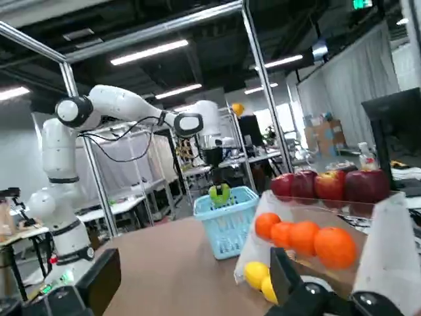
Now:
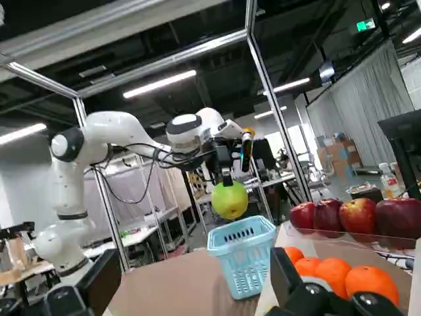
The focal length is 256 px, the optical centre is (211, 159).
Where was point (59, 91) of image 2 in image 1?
[45, 53]
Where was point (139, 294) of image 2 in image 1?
[128, 255]
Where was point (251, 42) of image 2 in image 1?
[245, 14]
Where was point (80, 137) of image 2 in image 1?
moved
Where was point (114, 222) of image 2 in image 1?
[103, 190]
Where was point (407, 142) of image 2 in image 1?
[385, 123]
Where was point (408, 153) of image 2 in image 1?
[385, 134]
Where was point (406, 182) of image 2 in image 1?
[380, 161]
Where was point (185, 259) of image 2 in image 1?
[172, 225]
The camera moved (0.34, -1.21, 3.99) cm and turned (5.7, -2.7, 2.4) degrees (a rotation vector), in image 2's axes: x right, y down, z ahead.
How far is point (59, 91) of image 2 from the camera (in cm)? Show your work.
Match in image 1: (45, 53)
Lens distortion: small
With the camera's turn undone = (45, 53) rotated by (-5.7, 2.7, -2.4) degrees = (63, 91)
Disparity in x = 63 - 59 = 4 px, too small to triangulate
Estimated depth ≈ 143.4 cm
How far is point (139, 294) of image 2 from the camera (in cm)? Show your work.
Match in image 1: (128, 255)
Lens distortion: small
With the camera's turn undone = (128, 255) rotated by (-5.7, 2.7, -2.4) degrees = (143, 287)
Disparity in y = 287 - 294 = -7 px, too small to triangulate
Estimated depth ≈ 112.7 cm
